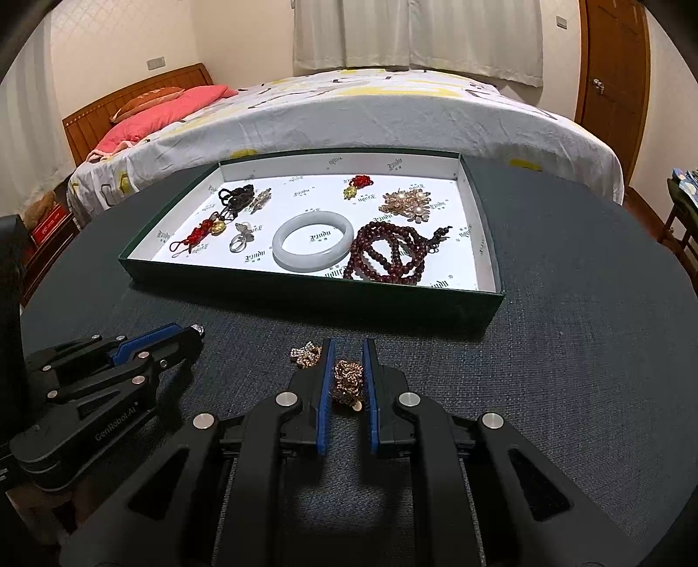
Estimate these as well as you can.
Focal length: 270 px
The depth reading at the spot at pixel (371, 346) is eleven centimetres.
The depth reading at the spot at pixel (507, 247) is twenty-one centimetres.
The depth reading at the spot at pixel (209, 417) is six centimetres.
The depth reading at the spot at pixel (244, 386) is fourteen centimetres.
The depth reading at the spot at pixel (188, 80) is one hundred thirty-seven centimetres.
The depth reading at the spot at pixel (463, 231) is twenty-two centimetres.
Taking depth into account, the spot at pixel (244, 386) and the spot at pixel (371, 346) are nine centimetres apart.
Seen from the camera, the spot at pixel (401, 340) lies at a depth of sixteen centimetres.
